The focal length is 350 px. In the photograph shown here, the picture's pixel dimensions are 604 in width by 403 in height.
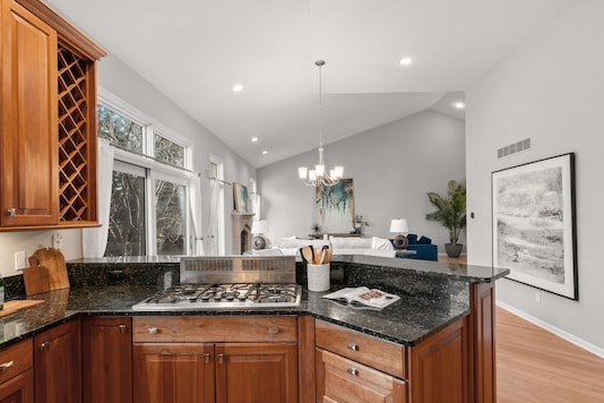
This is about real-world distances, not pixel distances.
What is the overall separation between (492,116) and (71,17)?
15.8 ft

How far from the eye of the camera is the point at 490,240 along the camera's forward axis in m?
4.80

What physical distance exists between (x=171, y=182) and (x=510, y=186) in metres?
4.24

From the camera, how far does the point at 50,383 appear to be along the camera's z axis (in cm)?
159

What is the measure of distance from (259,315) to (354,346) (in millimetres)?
498

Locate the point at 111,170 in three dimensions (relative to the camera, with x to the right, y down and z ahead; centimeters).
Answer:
(-158, -26, 296)

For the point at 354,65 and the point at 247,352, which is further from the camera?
the point at 354,65

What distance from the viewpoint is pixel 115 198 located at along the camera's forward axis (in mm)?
3309

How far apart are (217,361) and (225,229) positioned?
18.1 ft

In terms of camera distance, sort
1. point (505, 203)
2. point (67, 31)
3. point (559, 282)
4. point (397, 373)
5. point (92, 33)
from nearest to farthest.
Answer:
point (397, 373) < point (67, 31) < point (92, 33) < point (559, 282) < point (505, 203)

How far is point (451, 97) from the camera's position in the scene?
8458 mm

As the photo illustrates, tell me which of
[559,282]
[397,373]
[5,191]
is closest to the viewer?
[397,373]

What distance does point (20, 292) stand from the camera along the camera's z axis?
213 centimetres

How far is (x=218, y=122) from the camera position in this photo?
571 cm

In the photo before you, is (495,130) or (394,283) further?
(495,130)

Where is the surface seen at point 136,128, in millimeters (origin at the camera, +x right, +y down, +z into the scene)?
(-1721, -755, 3717)

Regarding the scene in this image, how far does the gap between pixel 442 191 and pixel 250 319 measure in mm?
9319

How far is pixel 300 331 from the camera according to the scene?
1.72m

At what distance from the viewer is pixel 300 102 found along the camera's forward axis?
586 centimetres

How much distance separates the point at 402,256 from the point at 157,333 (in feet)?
15.8

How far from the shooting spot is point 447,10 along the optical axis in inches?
132

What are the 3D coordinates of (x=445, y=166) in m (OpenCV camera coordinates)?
(4.12, -0.98, 9.98)

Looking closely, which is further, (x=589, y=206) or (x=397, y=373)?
(x=589, y=206)
